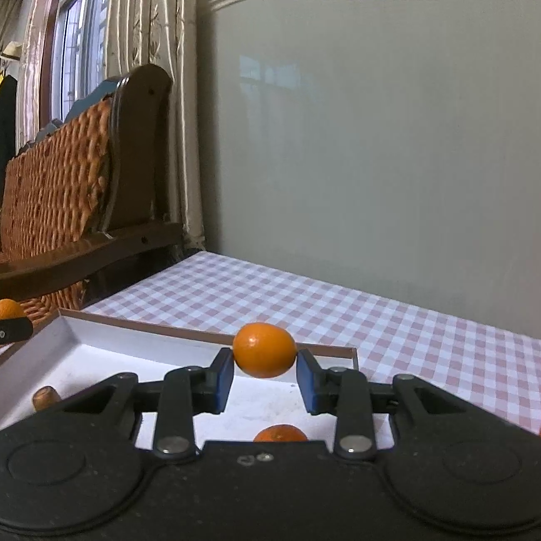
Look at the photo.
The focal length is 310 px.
The z-distance from the camera to the brown fruit at (45, 397) is 0.197 meters.
A grasp on the small orange fruit at (264, 350) requires a jaw opening of about 0.028 meters.
